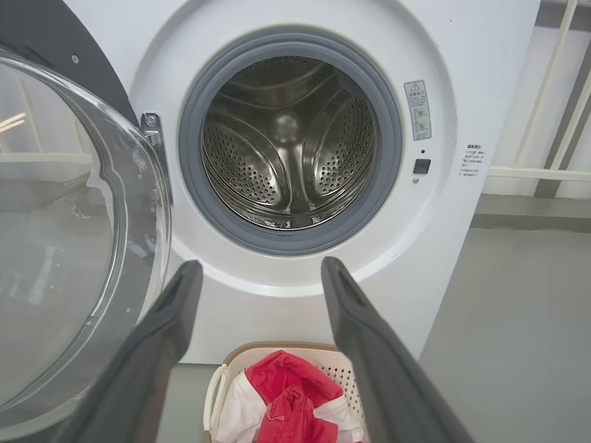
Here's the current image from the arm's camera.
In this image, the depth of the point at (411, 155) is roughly 45cm.
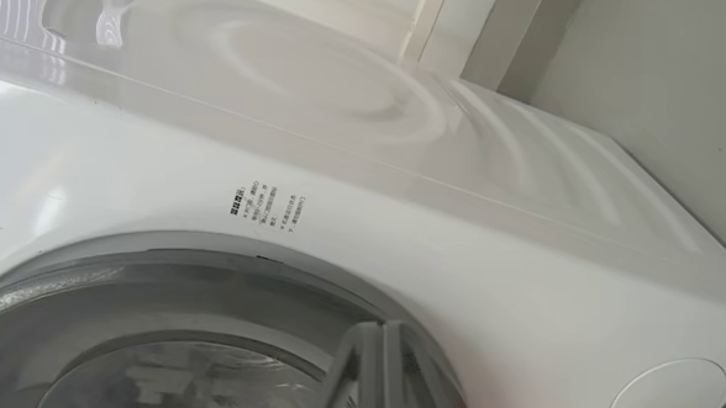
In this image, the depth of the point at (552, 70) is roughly 116cm.
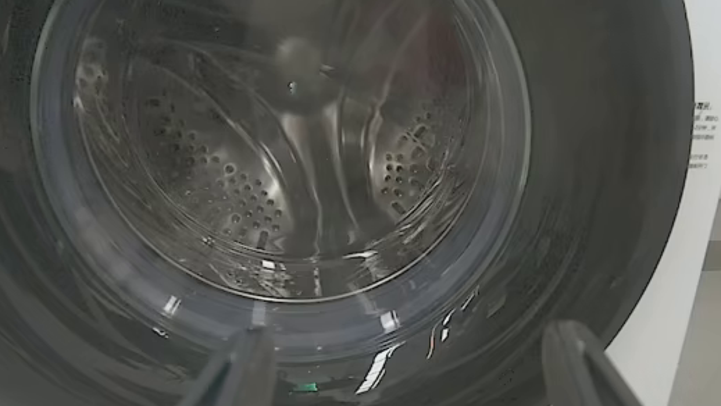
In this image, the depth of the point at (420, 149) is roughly 46cm.
